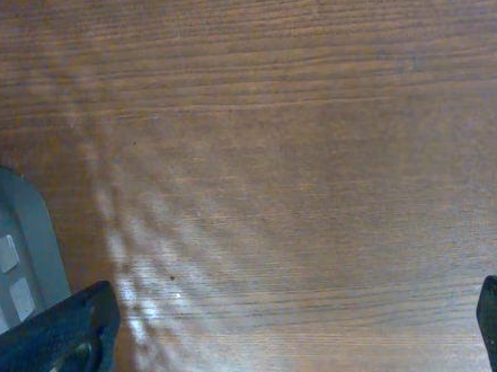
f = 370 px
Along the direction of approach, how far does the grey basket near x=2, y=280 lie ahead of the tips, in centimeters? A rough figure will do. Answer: 10 centimeters
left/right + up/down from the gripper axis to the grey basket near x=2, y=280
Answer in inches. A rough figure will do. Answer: Left by 7 inches / down by 3 inches
